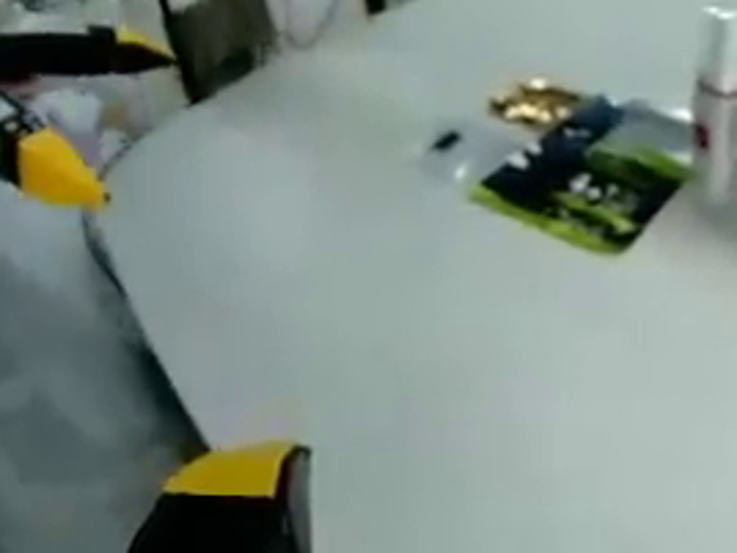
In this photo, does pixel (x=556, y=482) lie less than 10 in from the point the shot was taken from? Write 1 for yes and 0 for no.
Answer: 1
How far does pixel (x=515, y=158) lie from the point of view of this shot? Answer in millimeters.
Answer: approximately 372 mm
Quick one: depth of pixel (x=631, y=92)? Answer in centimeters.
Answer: approximately 40.1 cm
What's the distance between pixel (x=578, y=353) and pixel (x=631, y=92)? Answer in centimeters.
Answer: approximately 25.8 cm
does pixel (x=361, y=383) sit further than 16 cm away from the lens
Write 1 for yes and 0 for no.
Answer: 1
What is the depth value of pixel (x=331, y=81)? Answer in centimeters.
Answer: approximately 57.4 cm
